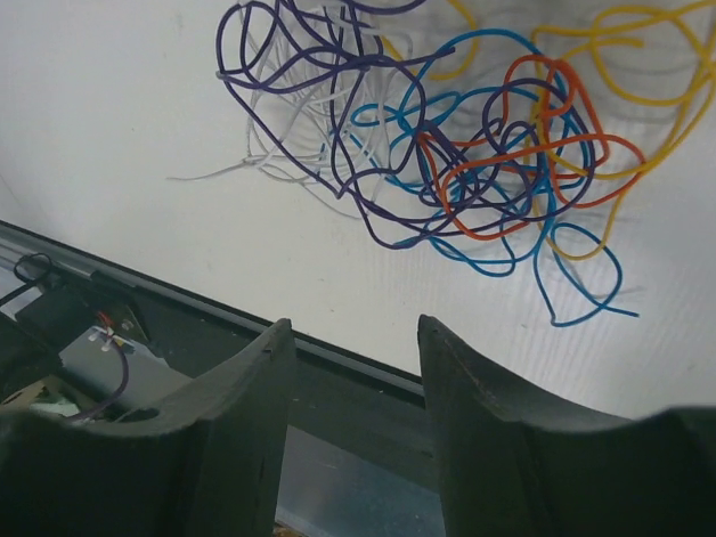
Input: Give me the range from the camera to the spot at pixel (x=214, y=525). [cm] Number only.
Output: 6.9
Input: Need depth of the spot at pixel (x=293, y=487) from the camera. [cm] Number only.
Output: 62.2
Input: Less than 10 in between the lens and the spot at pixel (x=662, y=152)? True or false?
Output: true
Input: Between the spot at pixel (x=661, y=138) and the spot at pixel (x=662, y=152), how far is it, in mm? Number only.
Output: 5
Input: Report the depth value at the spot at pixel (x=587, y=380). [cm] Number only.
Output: 25.4
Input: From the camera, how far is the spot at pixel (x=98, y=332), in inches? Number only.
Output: 22.4
